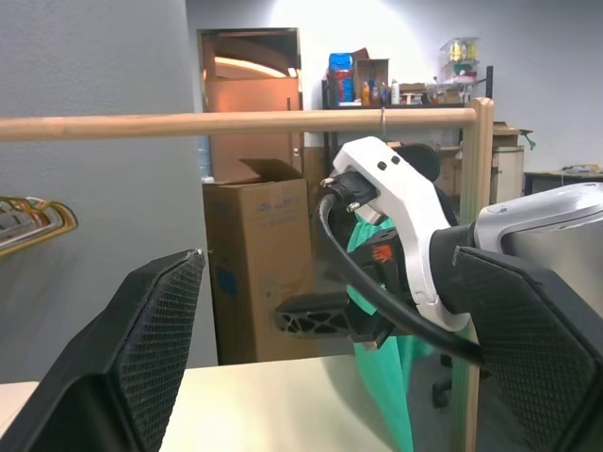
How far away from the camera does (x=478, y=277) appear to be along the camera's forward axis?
0.092 metres

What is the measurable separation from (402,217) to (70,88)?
2.311ft

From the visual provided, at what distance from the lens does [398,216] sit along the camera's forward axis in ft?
0.588

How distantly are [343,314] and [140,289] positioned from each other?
0.146 m

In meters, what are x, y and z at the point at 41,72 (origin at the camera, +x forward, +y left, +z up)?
(0.620, 0.434, 0.263)

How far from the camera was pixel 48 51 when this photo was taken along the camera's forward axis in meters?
0.629

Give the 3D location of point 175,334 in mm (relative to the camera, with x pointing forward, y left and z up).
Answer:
(81, 27, -23)

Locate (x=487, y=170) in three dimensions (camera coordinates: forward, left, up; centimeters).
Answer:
(43.0, -21.8, 6.7)

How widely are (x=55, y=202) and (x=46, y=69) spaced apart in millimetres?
249

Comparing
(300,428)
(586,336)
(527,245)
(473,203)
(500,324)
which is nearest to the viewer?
(586,336)

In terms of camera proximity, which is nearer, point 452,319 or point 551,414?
point 551,414

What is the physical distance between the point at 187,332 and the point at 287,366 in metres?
0.382

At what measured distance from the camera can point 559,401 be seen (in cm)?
6.4

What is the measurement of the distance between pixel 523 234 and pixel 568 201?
0.80 inches

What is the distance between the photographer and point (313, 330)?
23.2 centimetres

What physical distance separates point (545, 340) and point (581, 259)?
98 mm

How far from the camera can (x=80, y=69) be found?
671mm

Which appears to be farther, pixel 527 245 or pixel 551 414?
pixel 527 245

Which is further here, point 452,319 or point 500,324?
point 452,319

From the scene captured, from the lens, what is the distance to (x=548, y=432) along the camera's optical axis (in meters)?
0.068

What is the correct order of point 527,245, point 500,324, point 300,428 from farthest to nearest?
point 300,428, point 527,245, point 500,324

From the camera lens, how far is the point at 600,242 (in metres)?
0.138

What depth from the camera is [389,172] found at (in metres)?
0.184
